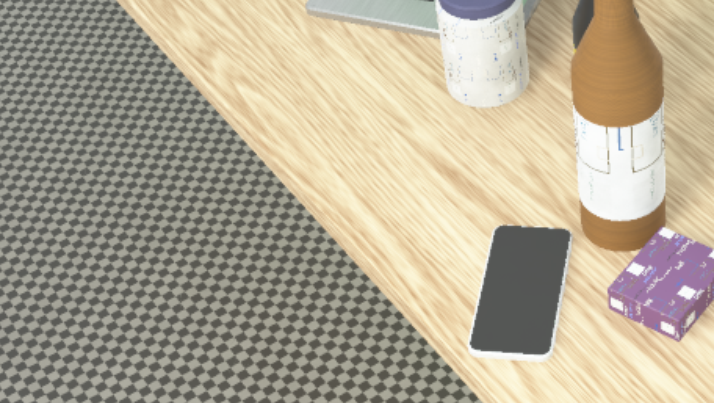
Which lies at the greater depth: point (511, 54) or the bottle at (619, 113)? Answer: point (511, 54)
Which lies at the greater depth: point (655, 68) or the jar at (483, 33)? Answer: the jar at (483, 33)
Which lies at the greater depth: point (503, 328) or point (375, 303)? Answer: point (375, 303)
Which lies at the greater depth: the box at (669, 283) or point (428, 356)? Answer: point (428, 356)
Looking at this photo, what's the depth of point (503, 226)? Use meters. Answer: approx. 1.51 meters
